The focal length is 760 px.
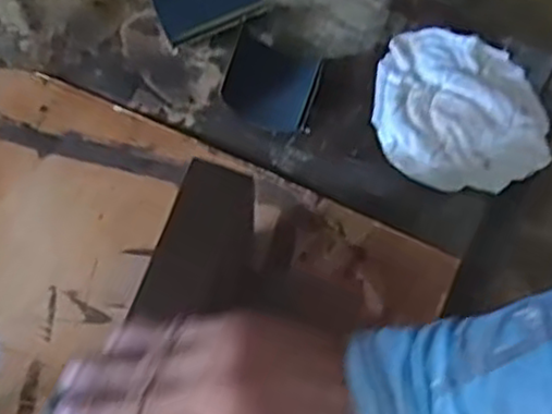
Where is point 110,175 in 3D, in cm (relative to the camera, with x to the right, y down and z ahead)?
(-15.7, -2.9, 72.1)

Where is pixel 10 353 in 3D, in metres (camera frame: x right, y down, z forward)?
(-0.228, 0.126, 0.654)

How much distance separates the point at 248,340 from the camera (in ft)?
1.20

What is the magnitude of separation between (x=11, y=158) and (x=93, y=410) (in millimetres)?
403

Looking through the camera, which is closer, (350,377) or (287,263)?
(350,377)

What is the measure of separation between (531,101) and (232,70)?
30.5 cm

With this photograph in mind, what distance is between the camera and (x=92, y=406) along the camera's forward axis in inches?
15.22

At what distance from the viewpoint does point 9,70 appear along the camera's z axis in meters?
0.76

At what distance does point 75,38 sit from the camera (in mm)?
780

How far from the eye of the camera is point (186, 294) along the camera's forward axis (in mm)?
650

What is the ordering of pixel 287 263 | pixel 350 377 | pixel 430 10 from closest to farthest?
1. pixel 350 377
2. pixel 287 263
3. pixel 430 10

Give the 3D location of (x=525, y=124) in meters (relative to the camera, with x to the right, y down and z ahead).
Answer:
(0.245, -0.081, 0.745)

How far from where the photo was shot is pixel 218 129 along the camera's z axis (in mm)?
742

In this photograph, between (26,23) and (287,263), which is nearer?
(287,263)

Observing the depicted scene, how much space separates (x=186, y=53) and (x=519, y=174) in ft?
1.16

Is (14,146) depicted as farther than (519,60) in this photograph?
No

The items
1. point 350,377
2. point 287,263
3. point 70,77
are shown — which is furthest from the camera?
point 70,77

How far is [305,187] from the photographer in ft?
2.35

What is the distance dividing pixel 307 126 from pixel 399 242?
5.73 inches

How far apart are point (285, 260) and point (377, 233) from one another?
91 mm

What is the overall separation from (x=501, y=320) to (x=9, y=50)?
598mm

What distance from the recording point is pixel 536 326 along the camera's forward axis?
13.86 inches

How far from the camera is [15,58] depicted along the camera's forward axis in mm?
772
